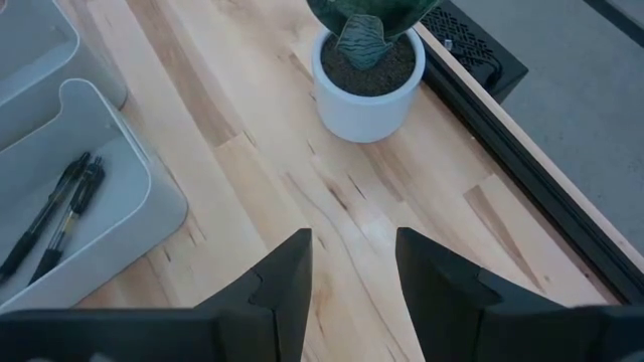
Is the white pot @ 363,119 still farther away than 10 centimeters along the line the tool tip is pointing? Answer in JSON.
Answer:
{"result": true}
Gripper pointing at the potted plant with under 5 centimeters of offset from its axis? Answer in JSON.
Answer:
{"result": false}
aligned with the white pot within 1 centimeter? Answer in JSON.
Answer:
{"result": false}
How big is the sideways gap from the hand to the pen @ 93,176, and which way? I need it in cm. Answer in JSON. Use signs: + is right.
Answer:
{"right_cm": -23.4}
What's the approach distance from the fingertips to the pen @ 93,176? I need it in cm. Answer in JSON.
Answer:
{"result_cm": 20.0}
